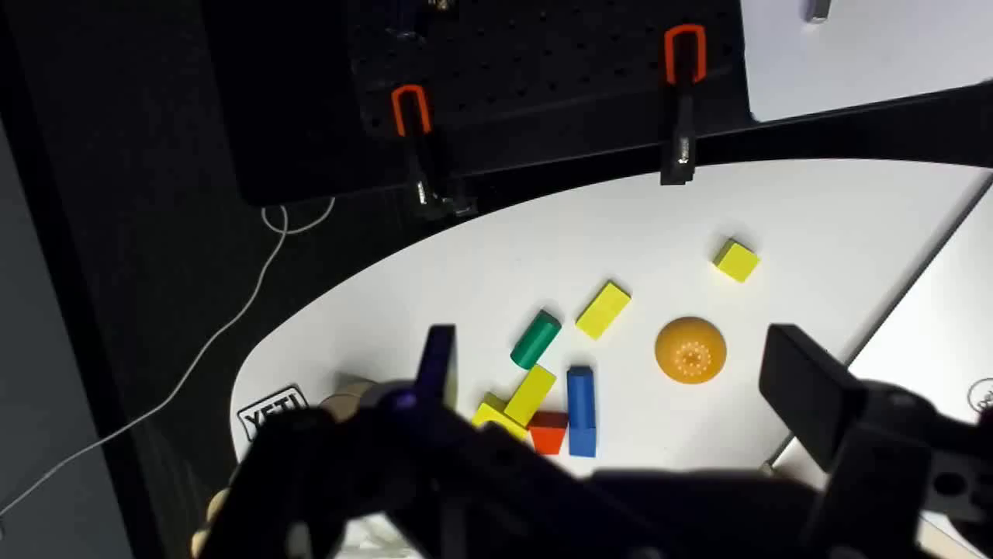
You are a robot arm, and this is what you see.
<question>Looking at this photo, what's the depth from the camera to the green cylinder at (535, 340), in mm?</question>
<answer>The green cylinder at (535, 340) sits about 613 mm away.</answer>
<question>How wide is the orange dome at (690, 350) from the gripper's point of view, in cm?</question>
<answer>It measures about 7.1 cm.</answer>
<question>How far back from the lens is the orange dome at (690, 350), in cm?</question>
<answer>58.4 cm from the camera.</answer>
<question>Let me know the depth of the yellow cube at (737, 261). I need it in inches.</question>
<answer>Close to 21.9 in.</answer>
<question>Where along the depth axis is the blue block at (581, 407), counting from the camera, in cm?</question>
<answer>It's about 60.8 cm away.</answer>
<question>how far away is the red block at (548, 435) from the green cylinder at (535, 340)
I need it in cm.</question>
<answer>About 10.6 cm.</answer>
